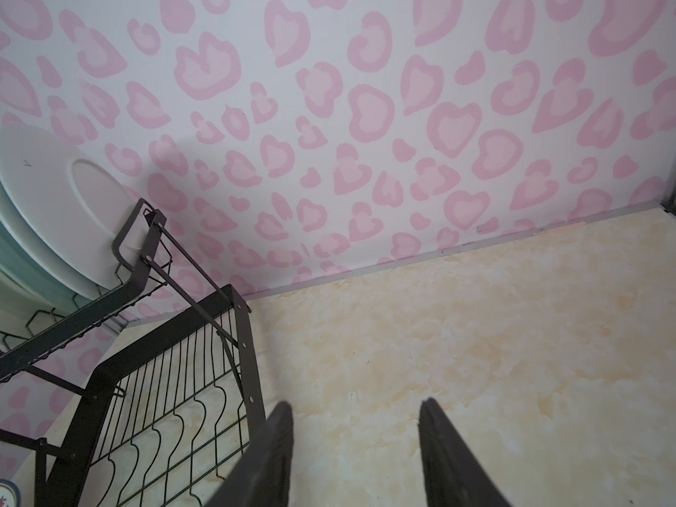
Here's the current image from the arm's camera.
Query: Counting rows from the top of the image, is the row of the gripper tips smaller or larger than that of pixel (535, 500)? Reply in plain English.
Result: The row number is smaller for the gripper tips.
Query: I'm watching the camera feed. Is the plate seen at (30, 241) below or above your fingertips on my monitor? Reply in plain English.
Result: In the picture, the plate seen at (30, 241) is above the fingertips.
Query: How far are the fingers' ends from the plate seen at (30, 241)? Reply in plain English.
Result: Distance from the fingertips to the plate seen at (30, 241): 317 millimeters.
